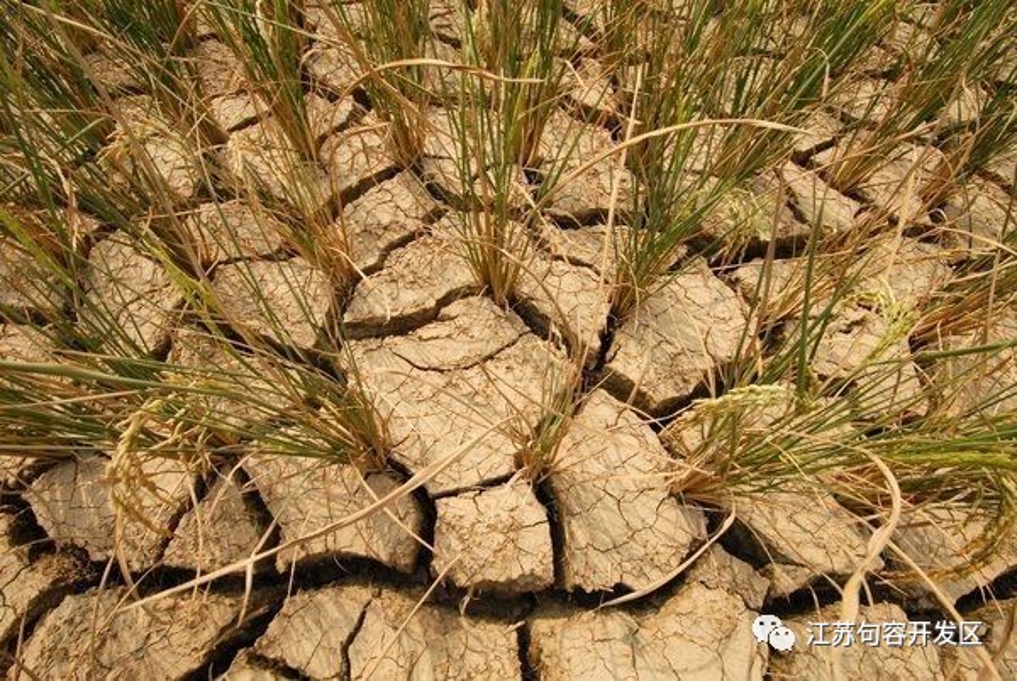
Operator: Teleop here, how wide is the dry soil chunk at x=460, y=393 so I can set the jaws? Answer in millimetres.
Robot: 180 mm
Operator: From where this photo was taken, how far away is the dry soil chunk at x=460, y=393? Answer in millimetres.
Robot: 830 mm
